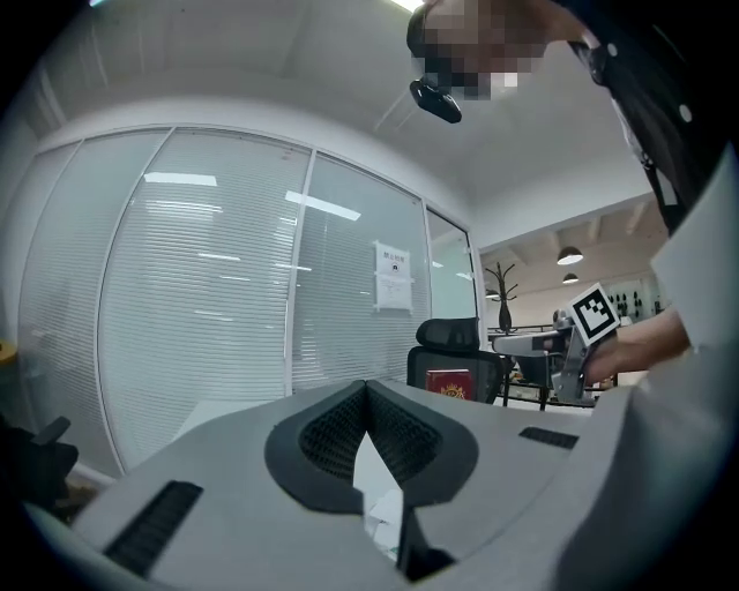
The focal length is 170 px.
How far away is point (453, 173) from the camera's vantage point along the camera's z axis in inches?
83.07

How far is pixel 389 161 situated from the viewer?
4.684 ft

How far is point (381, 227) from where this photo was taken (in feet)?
4.074

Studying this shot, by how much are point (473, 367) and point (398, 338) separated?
585 millimetres

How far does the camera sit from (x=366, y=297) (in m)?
1.091

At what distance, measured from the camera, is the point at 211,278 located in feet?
2.216

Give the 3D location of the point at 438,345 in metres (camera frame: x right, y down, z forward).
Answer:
(0.358, 0.244, 0.802)

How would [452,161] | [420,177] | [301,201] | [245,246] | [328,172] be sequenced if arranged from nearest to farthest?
1. [245,246]
2. [301,201]
3. [328,172]
4. [420,177]
5. [452,161]

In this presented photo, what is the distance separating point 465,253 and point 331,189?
1739mm

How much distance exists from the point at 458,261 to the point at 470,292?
399 mm

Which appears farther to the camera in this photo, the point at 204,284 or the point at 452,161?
the point at 452,161

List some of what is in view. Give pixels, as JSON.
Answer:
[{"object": "pack", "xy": [382, 513]}]

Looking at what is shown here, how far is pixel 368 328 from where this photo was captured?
106.8 cm

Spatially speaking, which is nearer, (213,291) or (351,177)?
(213,291)

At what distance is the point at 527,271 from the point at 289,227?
21.025 feet

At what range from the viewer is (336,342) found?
95.4 cm

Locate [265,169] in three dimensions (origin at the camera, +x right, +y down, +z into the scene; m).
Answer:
(-0.623, -0.793, 0.854)

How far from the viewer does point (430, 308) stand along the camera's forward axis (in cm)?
138.3
